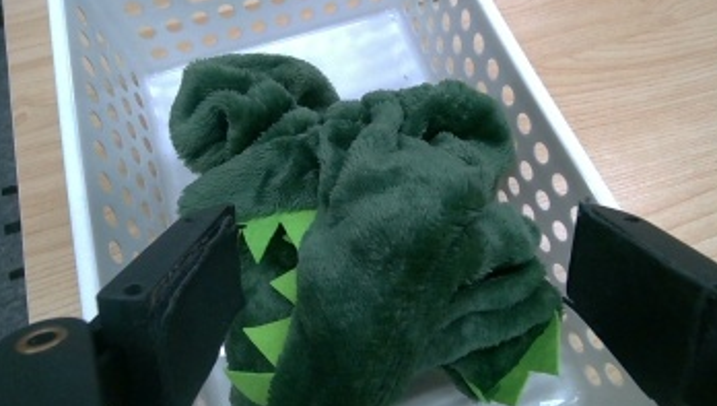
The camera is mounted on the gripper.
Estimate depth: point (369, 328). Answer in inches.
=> The camera is 4.6 in from point (369, 328).
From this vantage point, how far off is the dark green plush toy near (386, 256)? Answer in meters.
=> The depth is 0.120 m.
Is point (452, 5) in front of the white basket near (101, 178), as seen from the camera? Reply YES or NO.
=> NO
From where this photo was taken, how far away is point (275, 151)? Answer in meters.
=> Maybe 0.164 m.
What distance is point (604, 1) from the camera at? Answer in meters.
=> Depth: 0.280 m.
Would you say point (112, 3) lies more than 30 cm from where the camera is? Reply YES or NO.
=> NO
